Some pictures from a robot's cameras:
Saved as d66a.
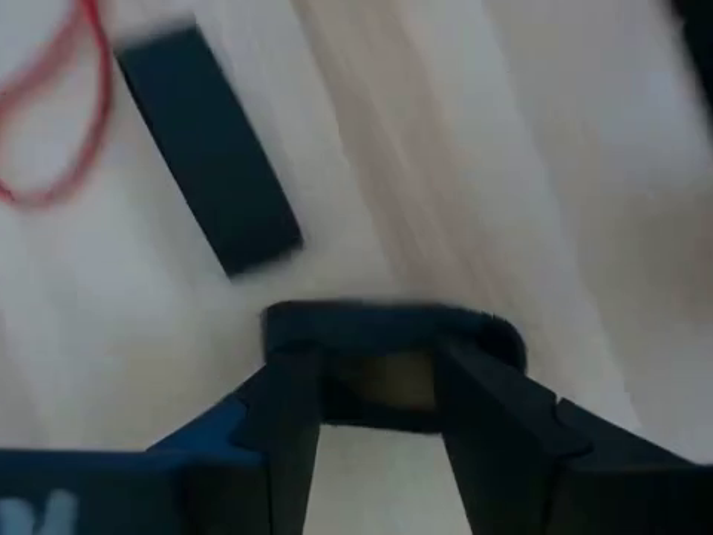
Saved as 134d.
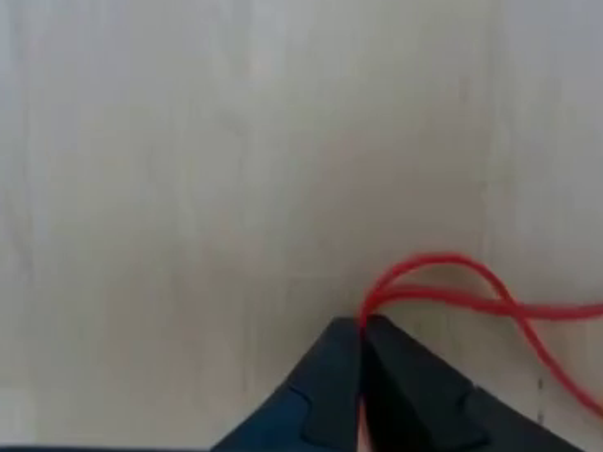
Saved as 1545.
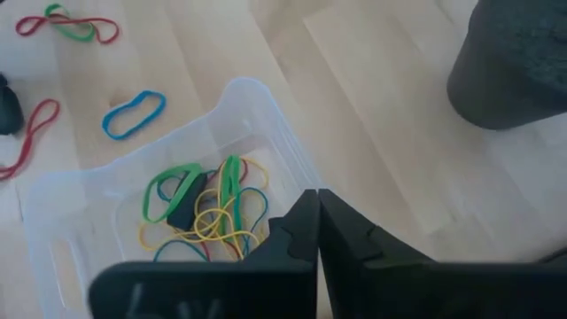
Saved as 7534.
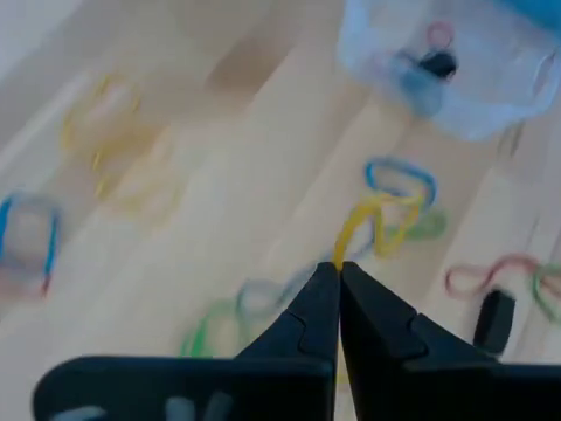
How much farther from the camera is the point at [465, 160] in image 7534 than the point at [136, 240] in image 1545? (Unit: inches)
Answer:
4.3
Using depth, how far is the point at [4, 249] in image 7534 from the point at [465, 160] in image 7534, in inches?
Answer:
16.6
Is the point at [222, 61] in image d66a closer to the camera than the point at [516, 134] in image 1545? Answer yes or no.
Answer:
yes
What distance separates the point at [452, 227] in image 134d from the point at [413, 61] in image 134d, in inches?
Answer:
1.2
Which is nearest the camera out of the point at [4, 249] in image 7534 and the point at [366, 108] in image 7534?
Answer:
point at [4, 249] in image 7534
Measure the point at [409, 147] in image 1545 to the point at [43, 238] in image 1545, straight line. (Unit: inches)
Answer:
14.4
